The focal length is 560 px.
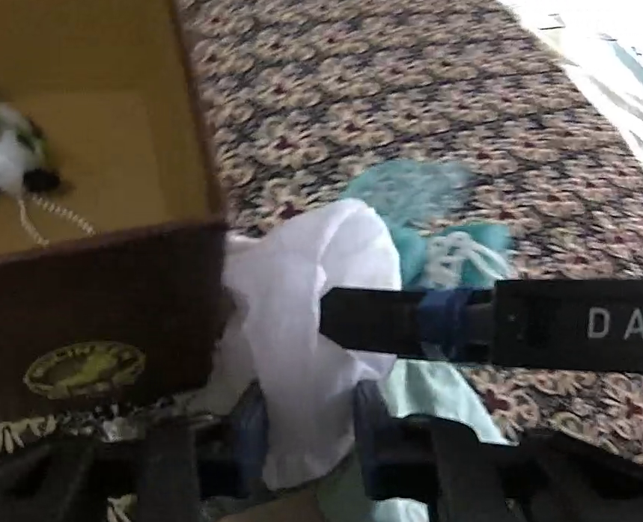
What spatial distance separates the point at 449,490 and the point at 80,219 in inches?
9.20

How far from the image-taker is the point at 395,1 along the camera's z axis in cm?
46.1

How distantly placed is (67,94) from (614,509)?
335mm

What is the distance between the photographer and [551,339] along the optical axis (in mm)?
107

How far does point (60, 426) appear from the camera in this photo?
0.20 meters

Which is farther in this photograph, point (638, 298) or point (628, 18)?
point (628, 18)

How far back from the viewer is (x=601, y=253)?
33.2 centimetres

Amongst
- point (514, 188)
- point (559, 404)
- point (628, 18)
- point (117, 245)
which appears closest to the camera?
point (117, 245)

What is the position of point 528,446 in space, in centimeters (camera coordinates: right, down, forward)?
(3.6, 3.3, 8.9)

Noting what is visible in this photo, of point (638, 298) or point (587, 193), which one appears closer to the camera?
point (638, 298)

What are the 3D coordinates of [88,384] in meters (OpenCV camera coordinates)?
(-0.083, 0.044, 0.184)

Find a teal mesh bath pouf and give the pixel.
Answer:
[409,192]

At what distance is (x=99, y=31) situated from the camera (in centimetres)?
27.6

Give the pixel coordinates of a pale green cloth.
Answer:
[443,392]

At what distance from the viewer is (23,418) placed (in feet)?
0.64

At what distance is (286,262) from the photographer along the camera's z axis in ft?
0.55

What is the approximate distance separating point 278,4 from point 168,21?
0.23m

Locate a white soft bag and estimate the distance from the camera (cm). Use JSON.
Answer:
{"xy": [315, 313], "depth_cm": 15.8}

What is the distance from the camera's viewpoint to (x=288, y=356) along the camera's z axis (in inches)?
5.97

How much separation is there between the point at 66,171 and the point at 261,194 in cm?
10.6
